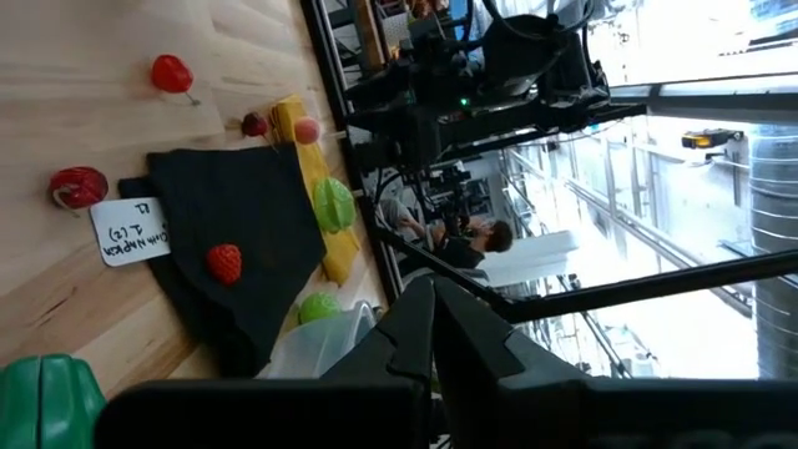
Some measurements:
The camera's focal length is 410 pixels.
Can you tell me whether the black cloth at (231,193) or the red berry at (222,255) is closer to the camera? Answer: The red berry is closest.
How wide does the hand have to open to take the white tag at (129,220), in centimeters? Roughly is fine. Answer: roughly 4 centimeters
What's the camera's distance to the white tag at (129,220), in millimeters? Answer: 227 millimeters or so.
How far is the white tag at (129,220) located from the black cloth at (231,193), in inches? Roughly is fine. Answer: Roughly 4 inches.
